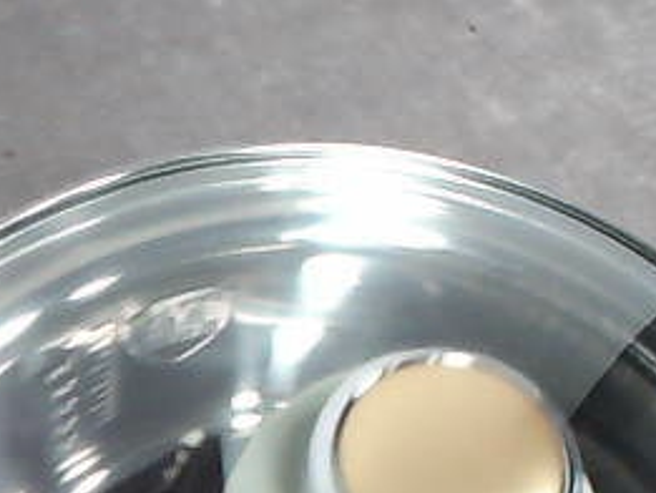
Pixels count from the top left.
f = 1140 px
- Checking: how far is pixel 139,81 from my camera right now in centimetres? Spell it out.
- fifty centimetres
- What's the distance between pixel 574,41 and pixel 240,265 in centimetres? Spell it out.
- thirty-two centimetres
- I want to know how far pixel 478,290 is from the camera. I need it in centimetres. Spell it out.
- thirty-one centimetres
